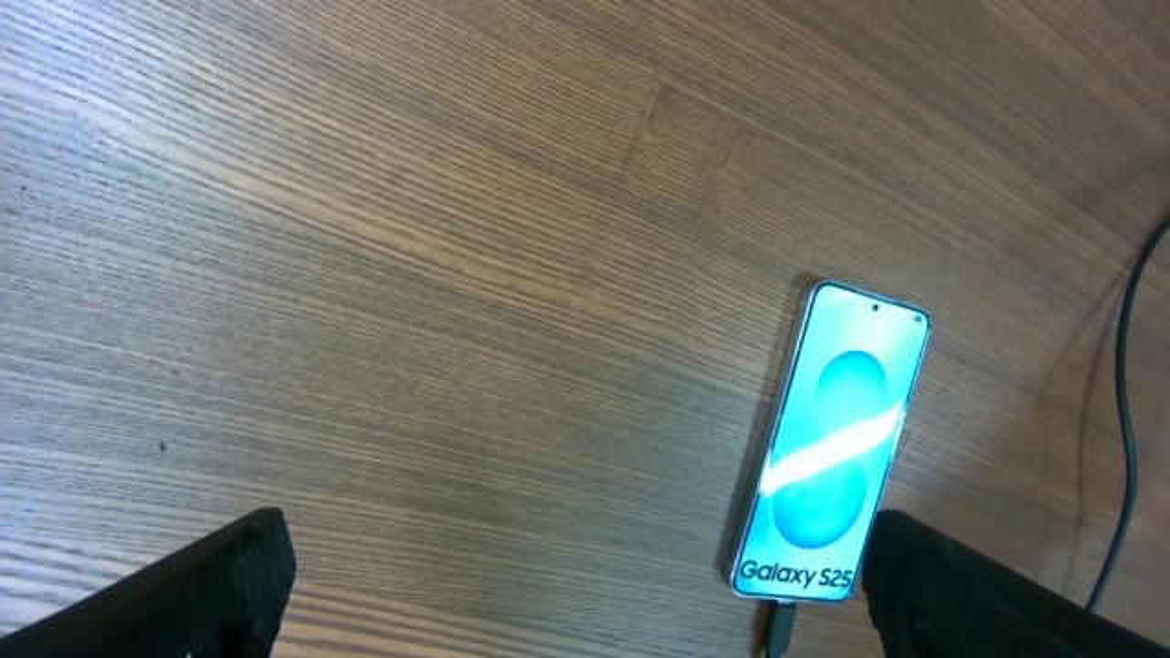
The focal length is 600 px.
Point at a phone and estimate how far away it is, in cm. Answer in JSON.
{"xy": [863, 331], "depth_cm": 26.6}
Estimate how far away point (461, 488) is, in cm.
22.6
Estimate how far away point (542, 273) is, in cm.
22.5
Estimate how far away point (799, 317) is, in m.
0.264
